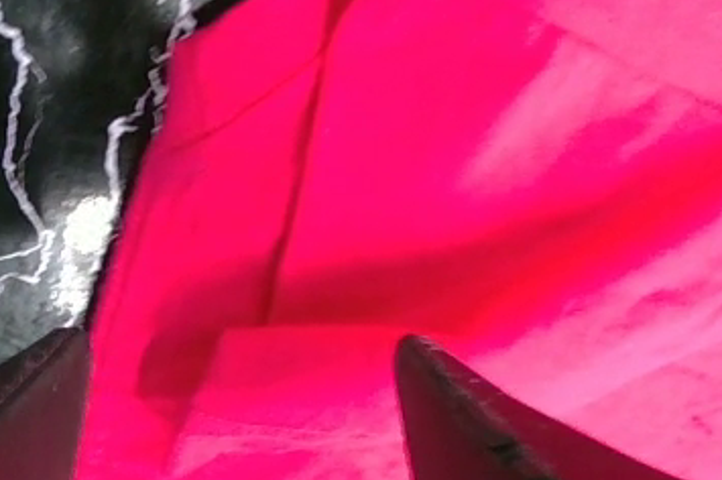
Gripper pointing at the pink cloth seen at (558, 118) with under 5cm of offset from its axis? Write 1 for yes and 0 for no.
0
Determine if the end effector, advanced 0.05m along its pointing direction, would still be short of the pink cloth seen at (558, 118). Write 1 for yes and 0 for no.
1
